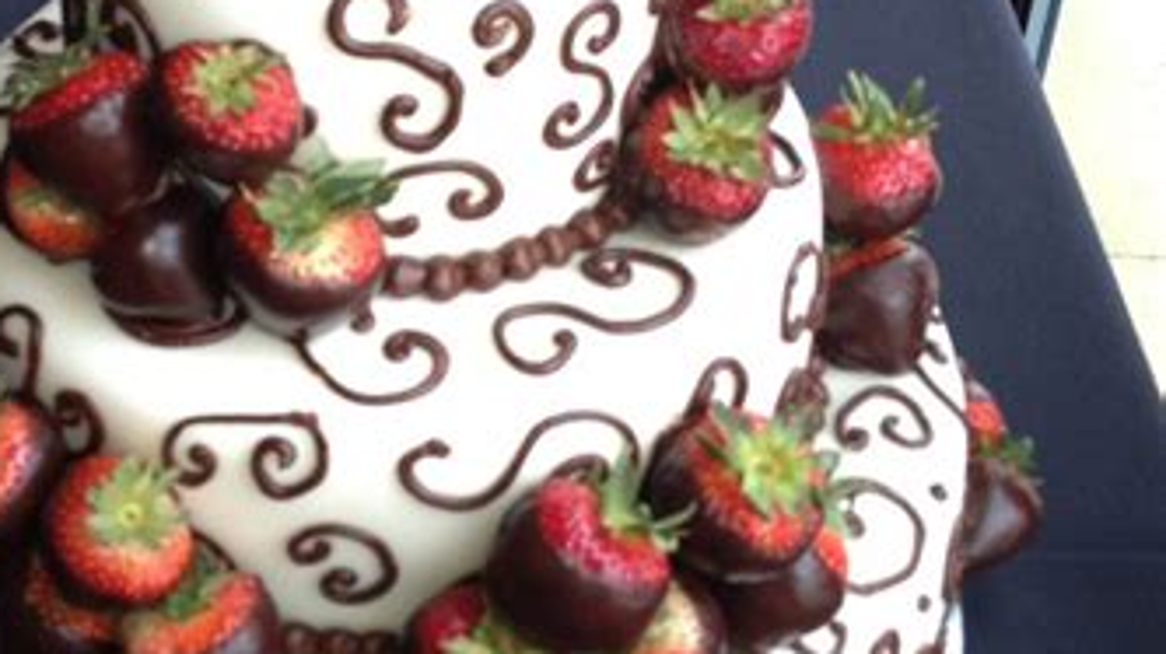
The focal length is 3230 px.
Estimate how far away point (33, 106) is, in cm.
81.3
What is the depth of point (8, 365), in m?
0.841
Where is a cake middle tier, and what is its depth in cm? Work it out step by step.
Position in the image: (383, 382)
Edge pixels: (5, 382), (803, 368)
Size in pixels = sqrt((803 - 5)^2 + (382 - 368)^2) = 798 px
Physical size: about 20.3 cm
Distance from the camera = focal length * physical size / size in pixels = 3230 * 20.3 / 798 = 82.2 cm
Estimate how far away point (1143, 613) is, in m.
0.921
